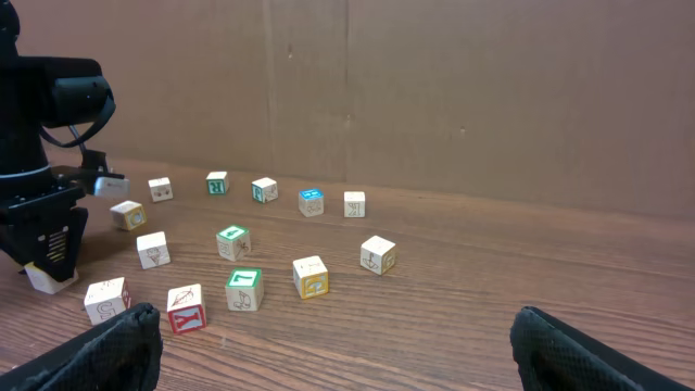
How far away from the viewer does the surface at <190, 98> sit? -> ~26.7 inches.
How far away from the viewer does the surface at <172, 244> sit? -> ~18.1 inches.
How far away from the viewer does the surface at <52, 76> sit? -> ~13.3 inches.
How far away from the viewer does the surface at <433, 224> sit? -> ~20.1 inches.
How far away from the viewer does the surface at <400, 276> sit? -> ~15.9 inches.
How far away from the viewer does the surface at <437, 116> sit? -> ~22.1 inches.
